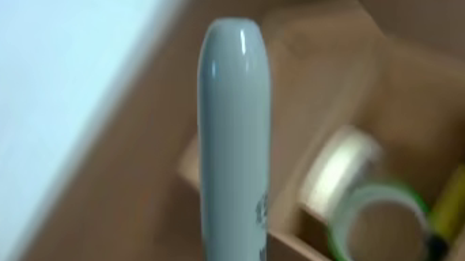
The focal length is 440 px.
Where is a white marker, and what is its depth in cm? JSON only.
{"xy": [233, 61], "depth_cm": 6.3}
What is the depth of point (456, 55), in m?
0.444
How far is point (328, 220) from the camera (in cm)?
40.3
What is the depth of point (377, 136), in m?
0.456
